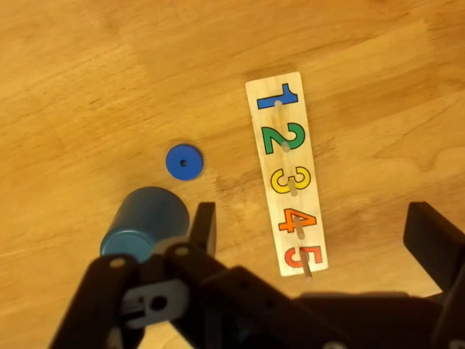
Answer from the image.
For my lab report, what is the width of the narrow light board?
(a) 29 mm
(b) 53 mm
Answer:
b
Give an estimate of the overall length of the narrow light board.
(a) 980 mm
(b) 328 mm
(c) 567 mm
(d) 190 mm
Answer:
d
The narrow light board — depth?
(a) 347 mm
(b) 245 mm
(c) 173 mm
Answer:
a
